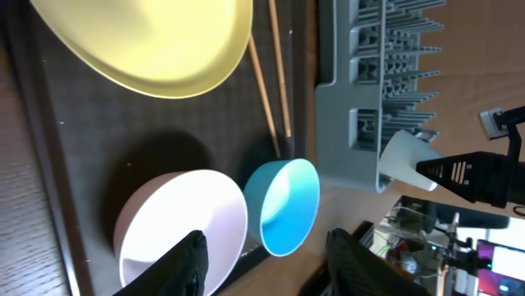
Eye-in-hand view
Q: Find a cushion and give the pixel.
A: cushion not visible
